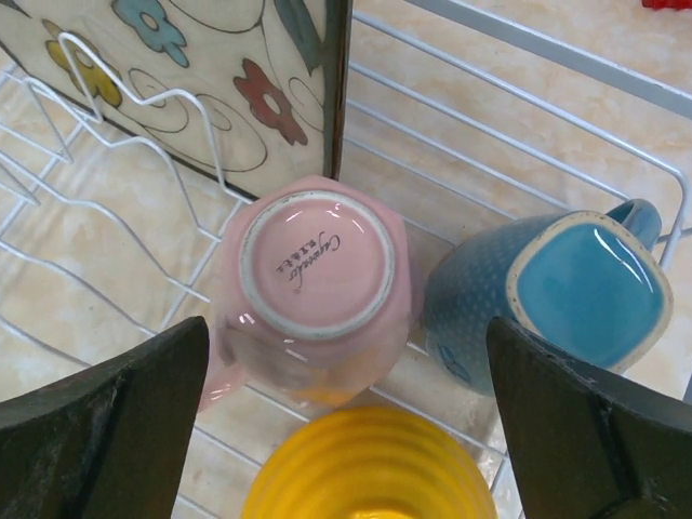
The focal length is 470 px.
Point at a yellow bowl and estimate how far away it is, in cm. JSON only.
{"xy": [369, 464], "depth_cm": 20.3}
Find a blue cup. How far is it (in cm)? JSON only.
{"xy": [560, 273], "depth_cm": 15.0}
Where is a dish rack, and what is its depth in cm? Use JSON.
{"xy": [5, 173], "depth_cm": 29.1}
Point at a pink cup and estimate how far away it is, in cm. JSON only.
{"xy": [318, 280], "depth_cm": 14.2}
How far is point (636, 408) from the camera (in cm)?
7.9
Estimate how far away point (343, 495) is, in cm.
19.2
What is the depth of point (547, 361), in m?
0.105
